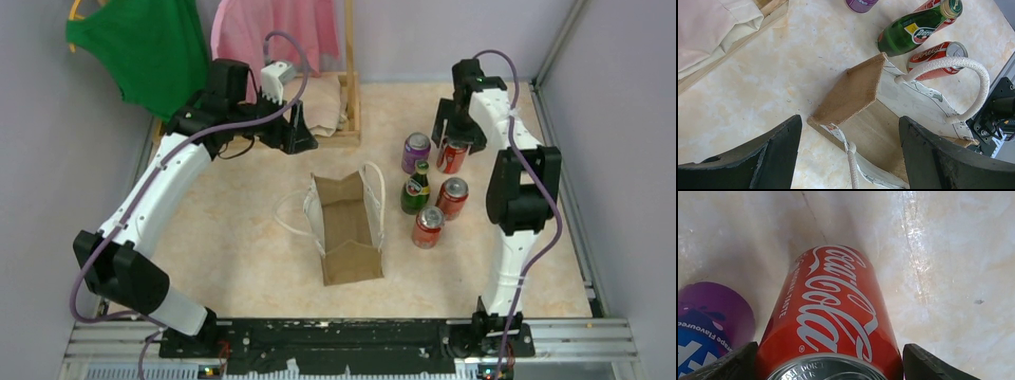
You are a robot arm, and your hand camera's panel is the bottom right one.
**How far are the fingers' ends from the red cola can located at <827, 324>?
A. 0.07m B. 0.04m**
B.

